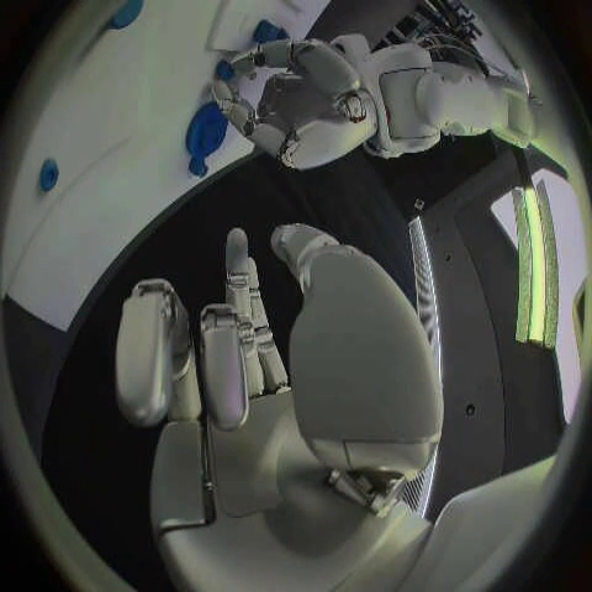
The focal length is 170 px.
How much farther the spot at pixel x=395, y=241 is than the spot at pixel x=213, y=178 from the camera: 148.3 centimetres.
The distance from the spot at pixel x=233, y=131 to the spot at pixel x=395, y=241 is 205.6 centimetres.
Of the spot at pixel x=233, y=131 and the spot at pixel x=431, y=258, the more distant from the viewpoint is the spot at pixel x=431, y=258.
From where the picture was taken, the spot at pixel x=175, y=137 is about 11.5 centimetres away.
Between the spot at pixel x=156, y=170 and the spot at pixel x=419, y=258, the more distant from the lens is the spot at pixel x=419, y=258.
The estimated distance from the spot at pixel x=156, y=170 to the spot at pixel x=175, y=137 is 3.5 centimetres.
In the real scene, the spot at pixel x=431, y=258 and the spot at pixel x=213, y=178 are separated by 268.6 centimetres, point to point.
